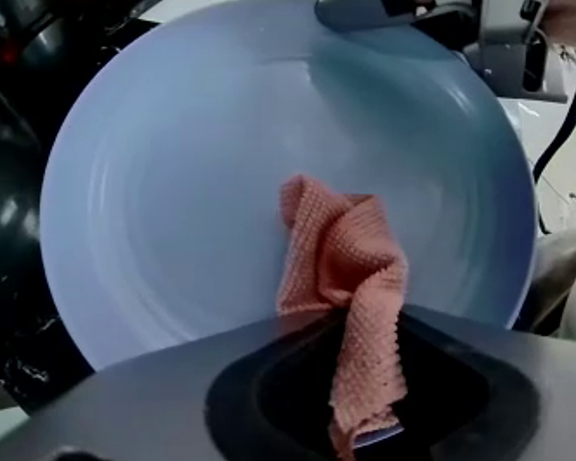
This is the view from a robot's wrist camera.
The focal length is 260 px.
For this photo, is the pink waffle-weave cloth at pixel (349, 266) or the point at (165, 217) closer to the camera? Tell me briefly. Looks like the pink waffle-weave cloth at pixel (349, 266).
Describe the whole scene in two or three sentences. A large, round, pale blue plate fills most of the view, with a crumpled, textured pinkish cloth lying over its lower part. Grey and black gripper parts show at the bottom and the top right. Dark surfaces are visible on the left, with paler things and a black cable on the right.
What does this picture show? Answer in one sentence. It shows a close view from a gripper camera of a textured pinkish cloth against a big blue plate.
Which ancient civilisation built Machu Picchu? Machu Picchu was built by the Inca in the fifteenth century.
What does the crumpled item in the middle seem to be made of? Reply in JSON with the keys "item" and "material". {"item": "crumpled item", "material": "woven fabric"}
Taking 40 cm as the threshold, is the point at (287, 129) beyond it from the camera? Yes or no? no
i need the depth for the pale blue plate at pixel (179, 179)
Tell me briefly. Estimated at 14.8 cm.
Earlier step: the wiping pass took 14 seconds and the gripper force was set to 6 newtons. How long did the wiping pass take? The wiping pass took 14 seconds.
